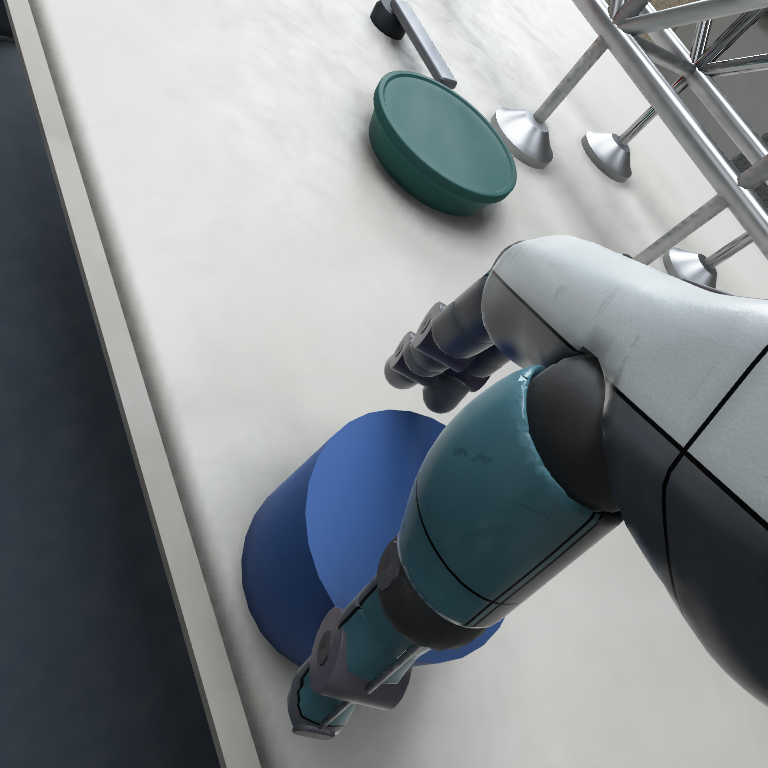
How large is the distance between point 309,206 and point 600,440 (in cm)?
34.4

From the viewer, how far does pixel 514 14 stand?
88.0 centimetres

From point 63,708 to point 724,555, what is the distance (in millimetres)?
956

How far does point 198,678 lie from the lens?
0.21 meters

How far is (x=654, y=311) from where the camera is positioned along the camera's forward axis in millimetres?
89

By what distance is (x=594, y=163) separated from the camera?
73.0cm

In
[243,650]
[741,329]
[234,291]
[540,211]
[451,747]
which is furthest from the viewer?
[540,211]

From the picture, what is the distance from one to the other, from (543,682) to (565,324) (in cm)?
26.8

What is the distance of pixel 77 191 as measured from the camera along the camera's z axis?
28.9 cm

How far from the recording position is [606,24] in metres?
0.53

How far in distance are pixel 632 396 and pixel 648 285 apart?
0.085ft

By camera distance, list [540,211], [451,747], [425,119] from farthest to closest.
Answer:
[540,211]
[425,119]
[451,747]

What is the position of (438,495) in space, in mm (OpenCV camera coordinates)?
(11, 23, 108)

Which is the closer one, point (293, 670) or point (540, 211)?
point (293, 670)

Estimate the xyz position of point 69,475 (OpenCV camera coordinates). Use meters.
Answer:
(-0.538, 0.156, 0.889)

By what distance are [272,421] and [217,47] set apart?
333 mm

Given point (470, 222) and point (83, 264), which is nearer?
point (83, 264)

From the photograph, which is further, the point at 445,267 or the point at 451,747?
the point at 445,267

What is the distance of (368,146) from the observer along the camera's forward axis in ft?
1.53

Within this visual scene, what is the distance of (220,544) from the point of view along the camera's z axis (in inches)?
9.61

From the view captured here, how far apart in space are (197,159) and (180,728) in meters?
0.84

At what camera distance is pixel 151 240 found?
0.30 metres

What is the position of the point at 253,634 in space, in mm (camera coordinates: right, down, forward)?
(-58, 112, 233)
